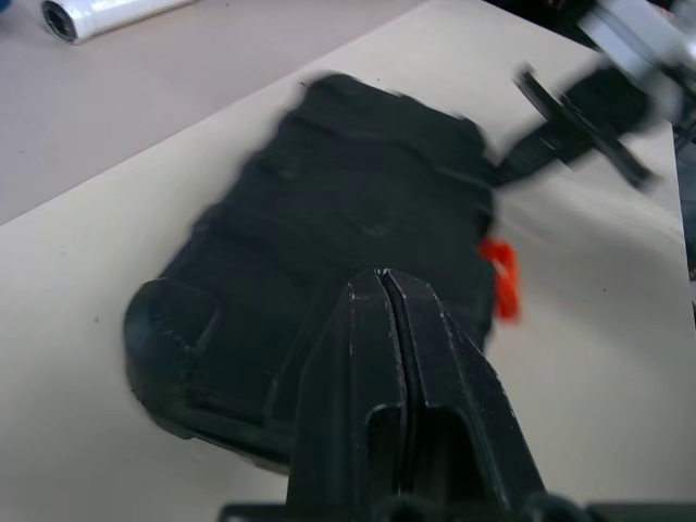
As seen in the photo, which lies farther from the camera: the spot at pixel <234, 178> or the spot at pixel <96, 53>?
spot at pixel <96, 53>

Between the spot at pixel <213, 301> and the black tool case at <325, 249>, how far is it? Use centimeters. A rough figure will do. It may not be in the frame, in which case answer "can't see it".
5

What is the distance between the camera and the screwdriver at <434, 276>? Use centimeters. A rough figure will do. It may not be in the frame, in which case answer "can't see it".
can't see it

